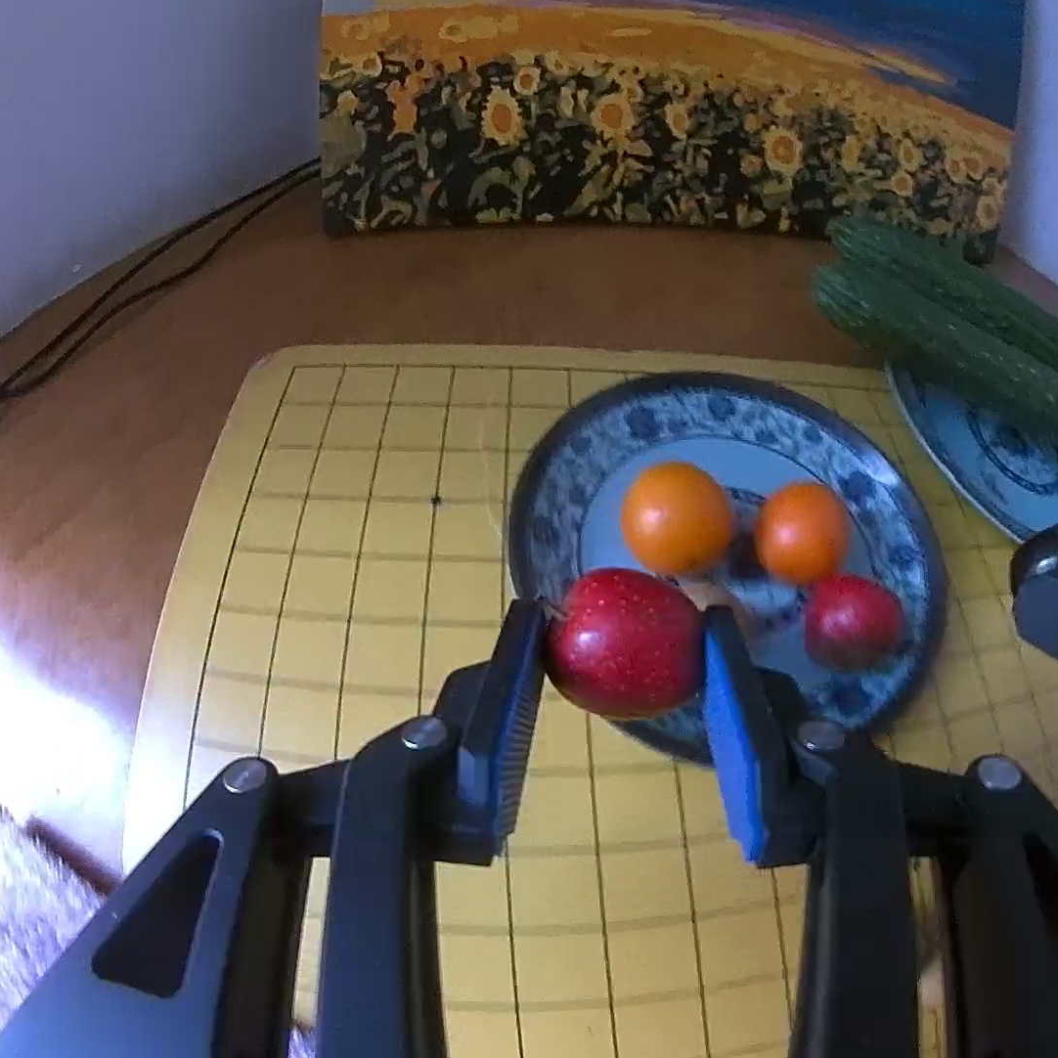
**Question:** Hooking the sunflower painting and towing it rightward across the picture would take it which way, away from the centre or toward the centre?
[A] toward the centre
[B] away from the centre
**Answer:** [B]

**Question:** In a list sorted by increasing x-coordinate, would an object exactly at the image centre come after or before the sunflower painting?
[A] before
[B] after
**Answer:** [A]

**Question:** If the sunflower painting and the red fruit seen at x=626, y=651 swapped places, would the sunflower painting look bigger to the camera afterward?
[A] yes
[B] no
**Answer:** [A]

**Question:** Scanning this photo from bottom to top, which do you reach first, the sunflower painting or the red fruit seen at x=626, y=651?
[A] the sunflower painting
[B] the red fruit
**Answer:** [B]

